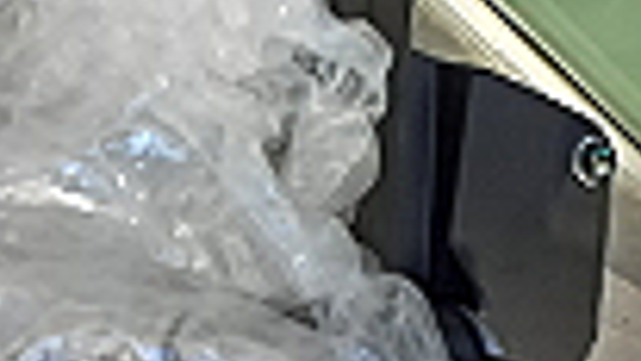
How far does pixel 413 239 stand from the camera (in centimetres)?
58.0

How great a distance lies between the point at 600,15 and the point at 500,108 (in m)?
0.49

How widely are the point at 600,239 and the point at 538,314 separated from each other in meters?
0.12

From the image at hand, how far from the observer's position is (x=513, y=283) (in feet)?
1.98

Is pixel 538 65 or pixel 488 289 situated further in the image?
pixel 538 65

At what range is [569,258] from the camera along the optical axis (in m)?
0.65

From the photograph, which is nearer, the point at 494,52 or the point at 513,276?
the point at 513,276

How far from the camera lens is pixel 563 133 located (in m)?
0.64

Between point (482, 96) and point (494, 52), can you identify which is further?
point (494, 52)

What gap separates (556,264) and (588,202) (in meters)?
0.08

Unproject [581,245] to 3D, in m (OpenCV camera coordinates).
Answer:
(0.288, 0.073, 0.652)

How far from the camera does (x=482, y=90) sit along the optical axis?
59.5 cm

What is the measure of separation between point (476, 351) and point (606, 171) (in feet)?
1.09

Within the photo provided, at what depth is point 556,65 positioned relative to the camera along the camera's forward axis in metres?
1.04

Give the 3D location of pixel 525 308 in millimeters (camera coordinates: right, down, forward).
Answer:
(215, 135, 613)

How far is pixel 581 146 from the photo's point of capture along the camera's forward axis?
64.7 cm

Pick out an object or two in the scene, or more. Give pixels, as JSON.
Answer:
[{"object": "trash bag", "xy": [102, 196]}]

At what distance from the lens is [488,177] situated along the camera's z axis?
594 millimetres
